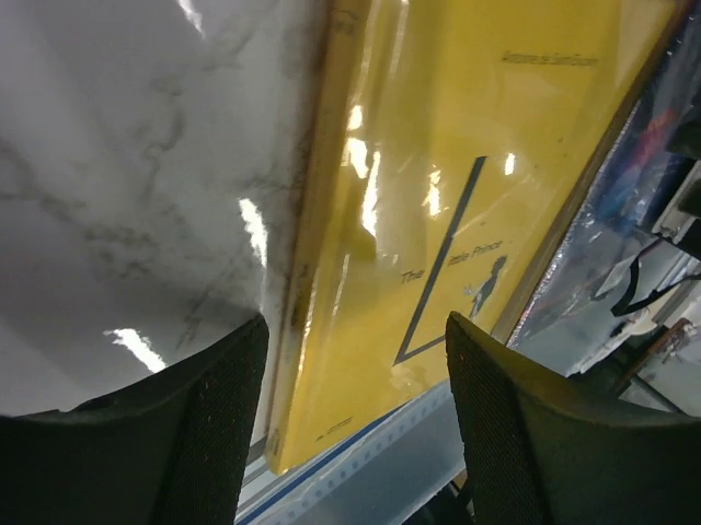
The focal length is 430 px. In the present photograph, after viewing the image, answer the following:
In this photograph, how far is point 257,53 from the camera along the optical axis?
90 millimetres

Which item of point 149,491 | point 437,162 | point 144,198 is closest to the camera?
point 149,491

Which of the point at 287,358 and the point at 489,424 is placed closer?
the point at 489,424

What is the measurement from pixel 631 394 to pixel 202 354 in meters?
4.74

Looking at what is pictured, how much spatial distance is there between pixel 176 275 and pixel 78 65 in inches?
2.17

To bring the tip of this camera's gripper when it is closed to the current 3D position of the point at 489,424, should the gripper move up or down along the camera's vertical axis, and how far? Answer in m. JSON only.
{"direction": "down", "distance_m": 0.017}

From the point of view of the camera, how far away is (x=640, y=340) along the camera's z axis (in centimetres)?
315.5

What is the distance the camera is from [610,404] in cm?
7.0

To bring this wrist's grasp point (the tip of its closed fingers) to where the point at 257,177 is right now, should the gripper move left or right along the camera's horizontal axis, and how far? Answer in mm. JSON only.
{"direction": "left", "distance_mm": 24}

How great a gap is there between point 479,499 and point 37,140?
122mm

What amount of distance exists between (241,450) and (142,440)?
0.06 meters

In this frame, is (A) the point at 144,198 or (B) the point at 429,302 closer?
(A) the point at 144,198

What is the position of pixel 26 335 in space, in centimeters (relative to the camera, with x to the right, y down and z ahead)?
(-7.6, 1.6, 9.8)

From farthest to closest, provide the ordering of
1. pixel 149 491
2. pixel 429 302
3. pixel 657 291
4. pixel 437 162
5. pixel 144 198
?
pixel 657 291, pixel 429 302, pixel 437 162, pixel 144 198, pixel 149 491

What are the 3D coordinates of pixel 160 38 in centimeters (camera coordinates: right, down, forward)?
(-3.6, -4.1, 7.8)

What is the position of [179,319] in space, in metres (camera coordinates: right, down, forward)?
(-0.052, 0.016, 0.124)

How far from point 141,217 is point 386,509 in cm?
51.6

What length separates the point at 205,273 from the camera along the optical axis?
119mm

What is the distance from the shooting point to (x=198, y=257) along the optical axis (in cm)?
11.4

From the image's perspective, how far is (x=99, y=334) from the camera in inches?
4.32

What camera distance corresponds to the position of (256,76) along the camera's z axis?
9.3 centimetres

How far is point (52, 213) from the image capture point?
85 mm

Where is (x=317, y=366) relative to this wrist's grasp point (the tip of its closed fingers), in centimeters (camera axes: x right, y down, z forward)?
(-1.3, 2.0, 1.3)

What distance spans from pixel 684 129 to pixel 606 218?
2.08 inches

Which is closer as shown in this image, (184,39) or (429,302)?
(184,39)

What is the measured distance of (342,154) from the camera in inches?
4.19

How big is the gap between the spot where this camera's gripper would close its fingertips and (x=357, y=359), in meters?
0.04
